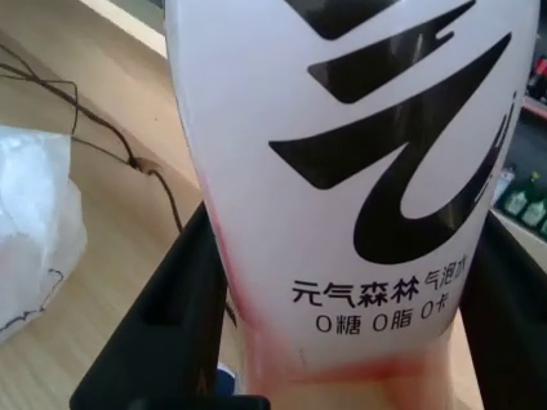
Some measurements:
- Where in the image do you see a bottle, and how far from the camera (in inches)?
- (347, 175), 2.7 in
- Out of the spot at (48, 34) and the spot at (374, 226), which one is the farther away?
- the spot at (48, 34)
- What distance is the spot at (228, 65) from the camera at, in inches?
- 2.5 in
